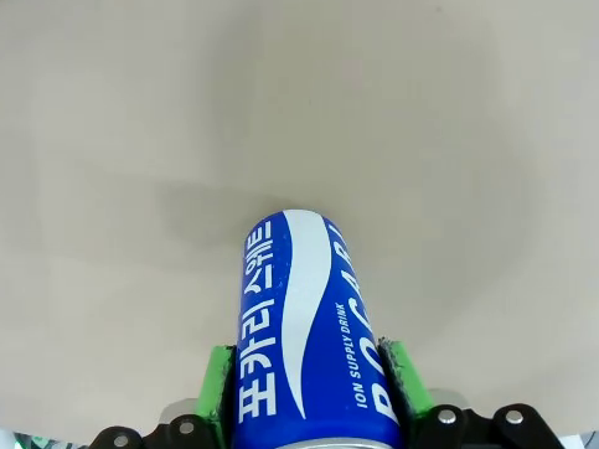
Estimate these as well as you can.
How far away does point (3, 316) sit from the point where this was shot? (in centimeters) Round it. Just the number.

24

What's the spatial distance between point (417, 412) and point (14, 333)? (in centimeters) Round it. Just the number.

26

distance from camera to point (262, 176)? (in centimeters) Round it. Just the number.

21

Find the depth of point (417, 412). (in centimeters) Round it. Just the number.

11

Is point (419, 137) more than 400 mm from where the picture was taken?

No

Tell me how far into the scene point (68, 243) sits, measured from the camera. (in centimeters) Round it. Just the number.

22

